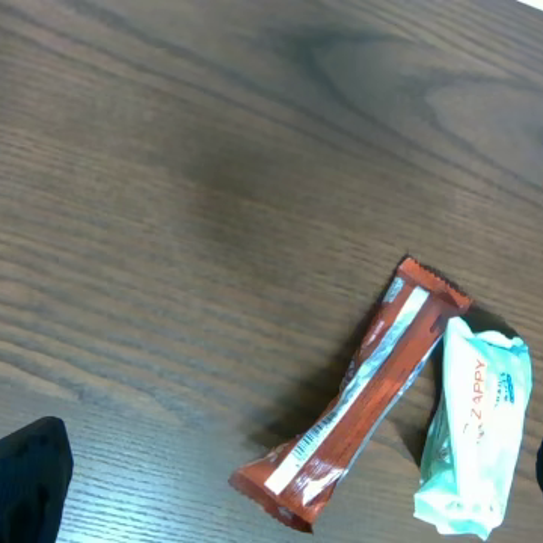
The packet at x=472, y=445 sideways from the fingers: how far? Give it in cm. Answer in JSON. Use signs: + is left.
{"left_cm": -9.2}
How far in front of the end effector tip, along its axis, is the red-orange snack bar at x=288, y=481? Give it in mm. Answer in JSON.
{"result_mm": 111}
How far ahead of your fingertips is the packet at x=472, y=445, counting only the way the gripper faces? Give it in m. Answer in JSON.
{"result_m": 0.126}
